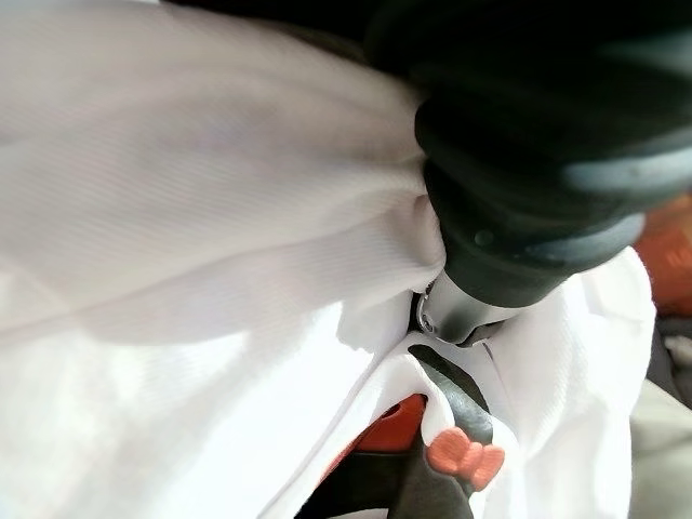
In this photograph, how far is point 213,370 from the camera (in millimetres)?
65

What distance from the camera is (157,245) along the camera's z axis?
0.062 m

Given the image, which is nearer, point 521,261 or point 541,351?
point 521,261

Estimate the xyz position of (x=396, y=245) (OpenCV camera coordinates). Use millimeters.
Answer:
(9, -7, 70)

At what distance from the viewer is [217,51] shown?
0.057 m

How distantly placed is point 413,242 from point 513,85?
0.032 metres

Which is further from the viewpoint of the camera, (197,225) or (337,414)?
(337,414)

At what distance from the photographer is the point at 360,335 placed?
0.279 ft

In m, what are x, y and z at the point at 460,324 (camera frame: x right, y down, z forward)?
(0.030, 0.013, 0.095)

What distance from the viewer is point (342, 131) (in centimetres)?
5.9

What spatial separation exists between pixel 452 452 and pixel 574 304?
45mm

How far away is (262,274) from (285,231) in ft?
0.033

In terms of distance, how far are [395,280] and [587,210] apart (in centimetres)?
3.4

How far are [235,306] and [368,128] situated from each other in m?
0.041

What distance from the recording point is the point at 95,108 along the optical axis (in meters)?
0.055

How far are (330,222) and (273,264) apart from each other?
0.54 inches

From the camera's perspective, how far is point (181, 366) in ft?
0.213

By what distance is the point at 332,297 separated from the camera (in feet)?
0.228

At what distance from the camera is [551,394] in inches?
3.62

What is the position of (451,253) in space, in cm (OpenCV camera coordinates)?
(1.9, -0.5, 6.4)

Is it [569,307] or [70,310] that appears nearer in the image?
[70,310]
